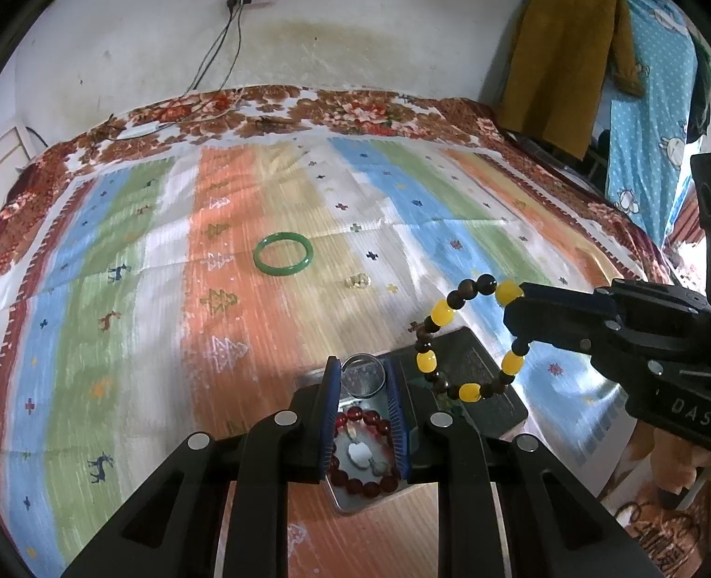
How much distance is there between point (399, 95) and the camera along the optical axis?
0.967m

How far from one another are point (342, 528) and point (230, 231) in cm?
36.6

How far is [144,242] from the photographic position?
1.049 ft

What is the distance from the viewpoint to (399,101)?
3.072 ft

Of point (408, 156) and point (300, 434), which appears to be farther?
point (408, 156)

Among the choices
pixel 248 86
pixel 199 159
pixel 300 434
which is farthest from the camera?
pixel 248 86

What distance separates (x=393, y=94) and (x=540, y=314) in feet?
3.854

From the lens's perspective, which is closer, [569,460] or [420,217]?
[569,460]

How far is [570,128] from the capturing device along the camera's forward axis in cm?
71.8

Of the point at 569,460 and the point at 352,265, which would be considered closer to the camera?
the point at 569,460

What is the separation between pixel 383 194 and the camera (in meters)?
0.476

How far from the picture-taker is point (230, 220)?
38.0 cm

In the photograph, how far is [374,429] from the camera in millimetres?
210

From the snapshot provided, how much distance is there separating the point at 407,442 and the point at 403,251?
32.8 cm

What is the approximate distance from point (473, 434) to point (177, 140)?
0.868m

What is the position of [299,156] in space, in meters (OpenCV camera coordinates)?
(-0.121, -0.286, 0.560)

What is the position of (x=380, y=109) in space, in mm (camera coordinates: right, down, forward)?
(83, -634, 865)

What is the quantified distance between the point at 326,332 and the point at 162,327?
0.173m

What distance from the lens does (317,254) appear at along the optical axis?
1.162ft

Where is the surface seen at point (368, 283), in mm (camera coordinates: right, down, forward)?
(15, -6, 331)

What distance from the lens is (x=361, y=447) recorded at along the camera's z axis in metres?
0.199

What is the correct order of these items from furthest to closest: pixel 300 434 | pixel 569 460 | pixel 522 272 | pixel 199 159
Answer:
pixel 199 159 → pixel 522 272 → pixel 569 460 → pixel 300 434

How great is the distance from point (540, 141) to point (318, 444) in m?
1.398
